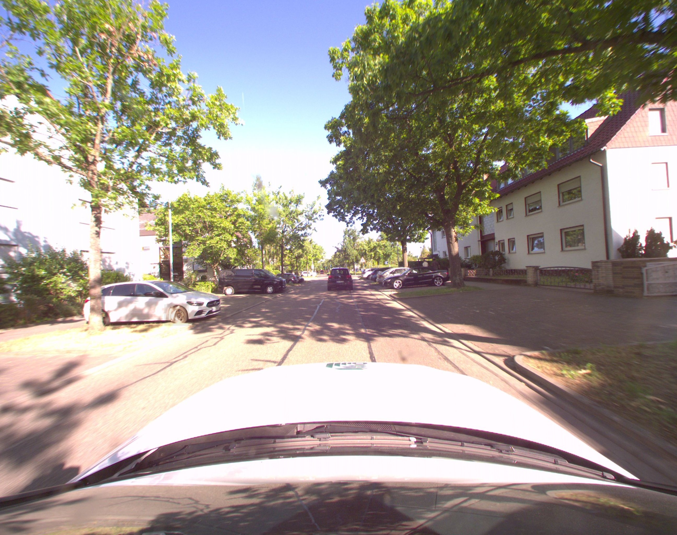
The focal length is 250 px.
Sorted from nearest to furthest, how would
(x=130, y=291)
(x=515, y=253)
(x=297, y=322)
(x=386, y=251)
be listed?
(x=297, y=322) → (x=130, y=291) → (x=515, y=253) → (x=386, y=251)

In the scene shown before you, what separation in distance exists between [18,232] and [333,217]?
17678 mm

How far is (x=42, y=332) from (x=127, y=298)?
7.54 ft

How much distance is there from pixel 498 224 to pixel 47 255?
2952 centimetres

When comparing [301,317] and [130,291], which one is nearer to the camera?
[301,317]

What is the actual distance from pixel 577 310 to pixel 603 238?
34.7 feet

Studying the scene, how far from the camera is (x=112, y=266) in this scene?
15.6 metres

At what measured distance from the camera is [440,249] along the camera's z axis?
35.2 m

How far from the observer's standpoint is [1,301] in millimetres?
8186

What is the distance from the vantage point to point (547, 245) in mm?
17132

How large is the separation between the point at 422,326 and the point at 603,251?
45.7 ft

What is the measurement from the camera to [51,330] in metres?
8.23

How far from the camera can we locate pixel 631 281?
7.90 metres

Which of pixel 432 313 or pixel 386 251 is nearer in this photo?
pixel 432 313

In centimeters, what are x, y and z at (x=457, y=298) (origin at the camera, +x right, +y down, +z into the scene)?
(466, 132, 1036)

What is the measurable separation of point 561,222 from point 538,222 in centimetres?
179

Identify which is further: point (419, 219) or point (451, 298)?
point (419, 219)

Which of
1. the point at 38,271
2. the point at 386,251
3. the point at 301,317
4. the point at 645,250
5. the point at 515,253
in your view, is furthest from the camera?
the point at 386,251

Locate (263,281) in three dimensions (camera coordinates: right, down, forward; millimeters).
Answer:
(-6035, 1145, 19052)

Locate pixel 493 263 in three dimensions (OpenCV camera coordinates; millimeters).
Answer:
(12714, -165, 21474)

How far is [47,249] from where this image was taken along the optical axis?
1211 centimetres

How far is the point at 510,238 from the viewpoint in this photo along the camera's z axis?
20.8 m

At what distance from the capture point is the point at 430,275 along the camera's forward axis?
673 inches
